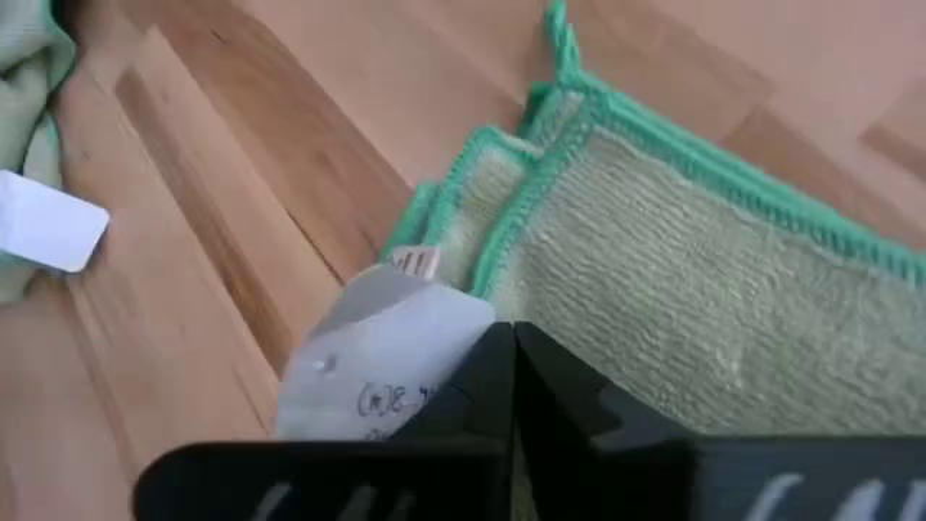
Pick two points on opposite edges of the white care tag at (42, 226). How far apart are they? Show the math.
Physical span ≈ 3.6 cm
Edge pixels: (29, 259), (57, 189)
Span in the image = √((57 − 29)² + (259 − 189)²) = 75 px
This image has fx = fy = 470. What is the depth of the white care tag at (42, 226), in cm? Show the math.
Distance = focal length × physical span ÷ span in the image = 470 × 3.6 ÷ 75 = 22.6 cm
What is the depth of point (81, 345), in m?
0.24
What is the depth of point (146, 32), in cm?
24.5
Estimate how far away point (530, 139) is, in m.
0.14
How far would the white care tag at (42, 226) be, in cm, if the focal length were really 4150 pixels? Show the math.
Distance = focal length × physical span ÷ span in the image = 4150 × 3.6 ÷ 75 = 199.2 cm
